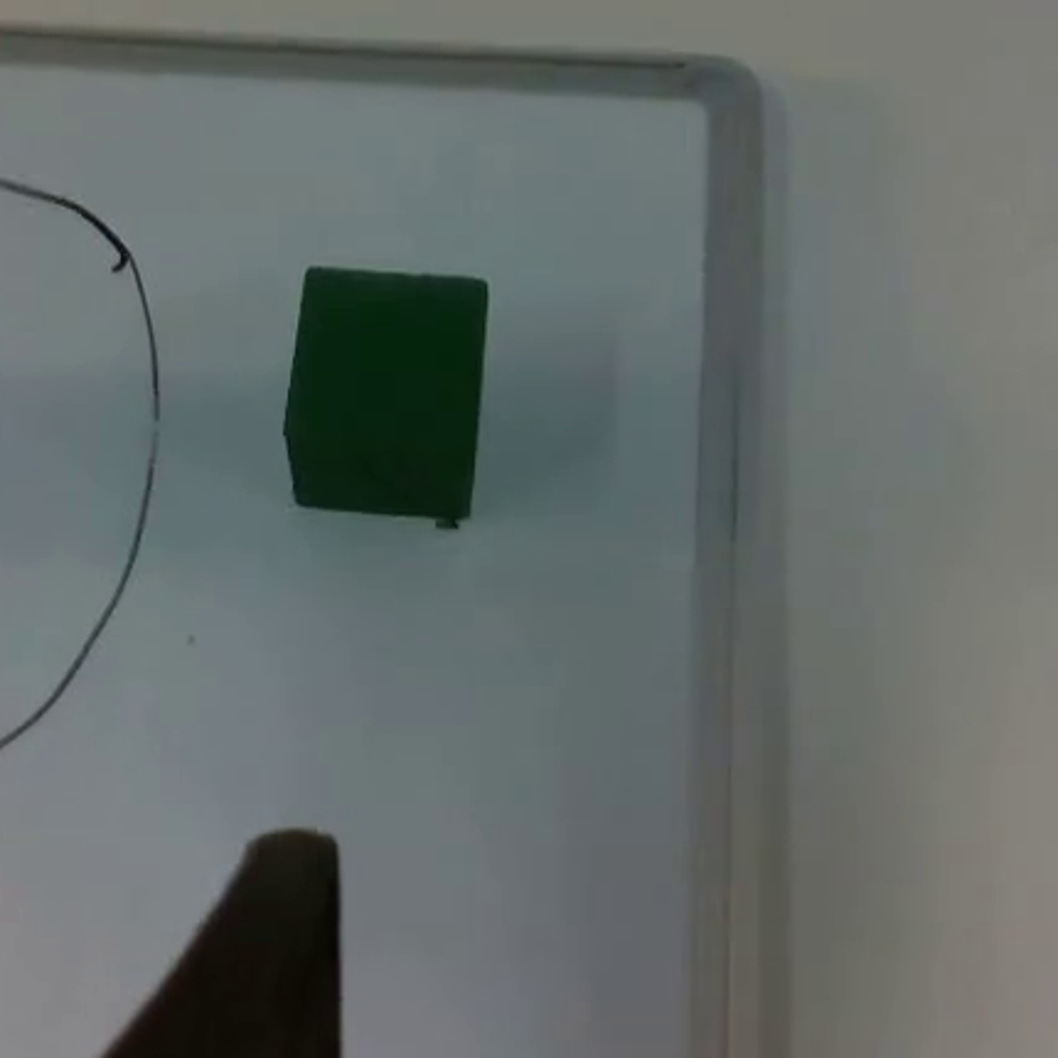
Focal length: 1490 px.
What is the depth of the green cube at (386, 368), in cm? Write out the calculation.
Real span ≈ 6.5 cm
Edge pixels: (375, 512), (394, 274)
Span in the image = sqrt((394 - 375)^2 + (512 - 274)^2) = 239 px
Distance from the camera = focal length * real span / span in the image = 1490 * 6.5 / 239 = 40.5 cm
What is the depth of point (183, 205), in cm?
46.7
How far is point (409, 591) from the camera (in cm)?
40.8
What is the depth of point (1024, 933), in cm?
36.9
